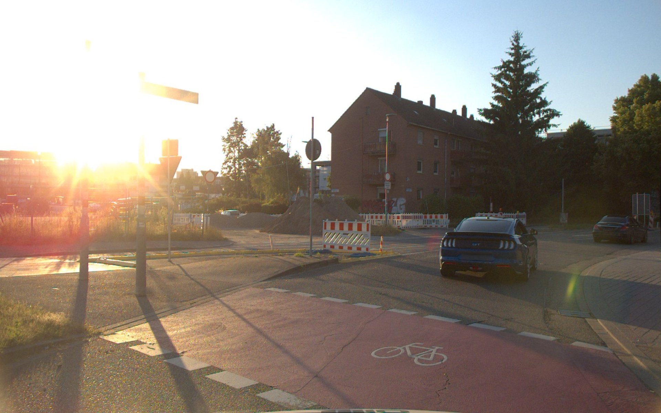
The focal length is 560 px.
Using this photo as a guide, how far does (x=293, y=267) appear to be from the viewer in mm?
13057

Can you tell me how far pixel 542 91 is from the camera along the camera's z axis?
184 ft

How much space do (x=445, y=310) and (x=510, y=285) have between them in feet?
10.8

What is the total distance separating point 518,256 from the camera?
11.3m

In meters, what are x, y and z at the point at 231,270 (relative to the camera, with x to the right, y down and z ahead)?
(-2.39, 1.46, 12.70)

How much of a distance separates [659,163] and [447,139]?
916 inches

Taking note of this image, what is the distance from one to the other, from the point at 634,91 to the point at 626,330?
7374 centimetres

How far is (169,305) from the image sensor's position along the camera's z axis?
8.75 metres

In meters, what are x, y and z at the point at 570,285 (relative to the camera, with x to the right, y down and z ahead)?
(4.94, 1.66, 11.69)

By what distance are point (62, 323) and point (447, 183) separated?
56113 millimetres

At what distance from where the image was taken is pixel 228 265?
13.3 m

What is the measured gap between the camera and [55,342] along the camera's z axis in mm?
5940

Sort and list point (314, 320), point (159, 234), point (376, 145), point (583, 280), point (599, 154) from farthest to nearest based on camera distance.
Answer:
point (599, 154)
point (376, 145)
point (159, 234)
point (583, 280)
point (314, 320)

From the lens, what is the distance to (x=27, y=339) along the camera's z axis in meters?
5.69

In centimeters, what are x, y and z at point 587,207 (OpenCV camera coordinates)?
(3302, 54, 7303)

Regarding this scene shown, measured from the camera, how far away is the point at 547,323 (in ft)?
26.0

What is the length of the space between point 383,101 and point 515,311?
4809 cm

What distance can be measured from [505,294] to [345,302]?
3.24 meters

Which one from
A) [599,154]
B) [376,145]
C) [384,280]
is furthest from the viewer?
[599,154]

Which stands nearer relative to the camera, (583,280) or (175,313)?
(175,313)

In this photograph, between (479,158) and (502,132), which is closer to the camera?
(502,132)

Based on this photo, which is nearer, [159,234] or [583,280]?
[583,280]

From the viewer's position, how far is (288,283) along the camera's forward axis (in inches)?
441
